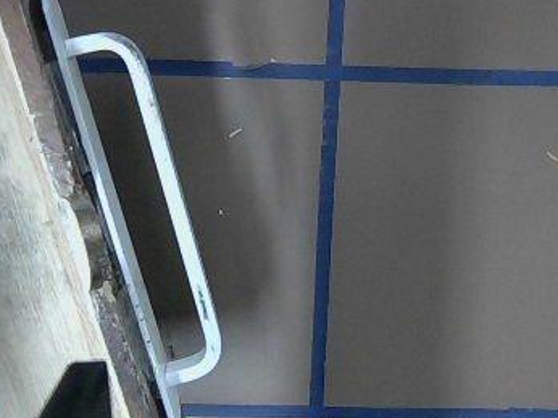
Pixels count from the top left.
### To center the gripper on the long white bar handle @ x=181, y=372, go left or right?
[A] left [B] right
A

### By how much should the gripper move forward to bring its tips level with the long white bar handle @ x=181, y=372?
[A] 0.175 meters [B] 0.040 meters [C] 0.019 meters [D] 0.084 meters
A

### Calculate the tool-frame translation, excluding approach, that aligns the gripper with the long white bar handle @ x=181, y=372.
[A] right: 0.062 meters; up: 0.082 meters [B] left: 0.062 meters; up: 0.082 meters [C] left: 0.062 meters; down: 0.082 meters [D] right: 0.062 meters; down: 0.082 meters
C

